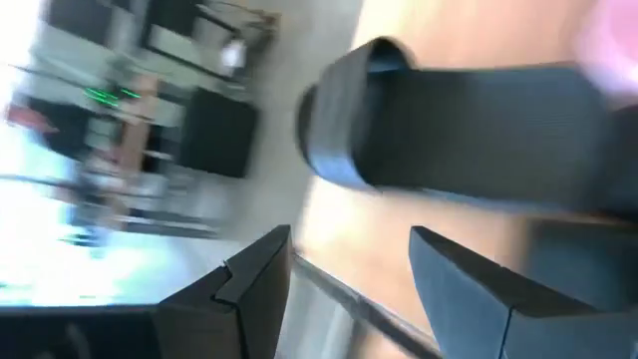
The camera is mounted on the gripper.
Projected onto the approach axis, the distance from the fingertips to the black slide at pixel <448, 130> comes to 11 centimeters.
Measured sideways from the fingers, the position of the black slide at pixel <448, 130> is 7 centimeters to the right.
